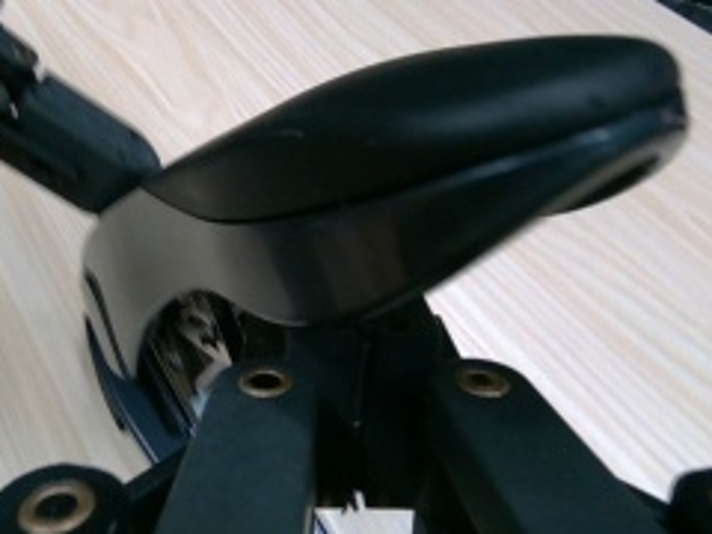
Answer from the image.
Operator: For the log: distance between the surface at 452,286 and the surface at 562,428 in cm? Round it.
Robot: I get 25 cm.
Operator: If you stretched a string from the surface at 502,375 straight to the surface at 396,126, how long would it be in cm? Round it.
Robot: approx 3 cm
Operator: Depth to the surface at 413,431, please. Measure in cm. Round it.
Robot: 8 cm.
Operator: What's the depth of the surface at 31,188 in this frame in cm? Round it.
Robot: Estimated at 31 cm.
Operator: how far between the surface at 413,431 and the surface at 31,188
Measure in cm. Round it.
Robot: Close to 29 cm.
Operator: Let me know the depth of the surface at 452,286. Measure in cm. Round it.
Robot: Depth: 32 cm.
